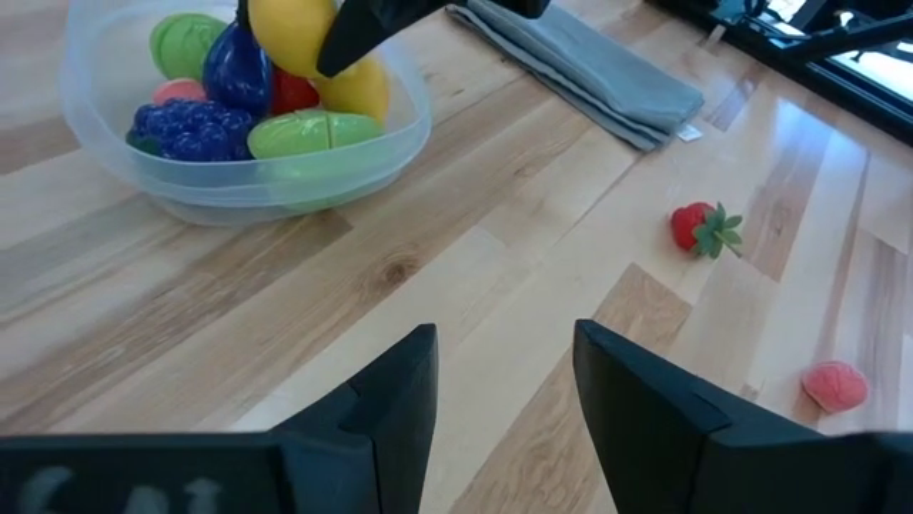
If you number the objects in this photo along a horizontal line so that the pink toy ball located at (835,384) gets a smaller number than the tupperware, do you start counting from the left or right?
right
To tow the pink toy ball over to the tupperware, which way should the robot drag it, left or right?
left
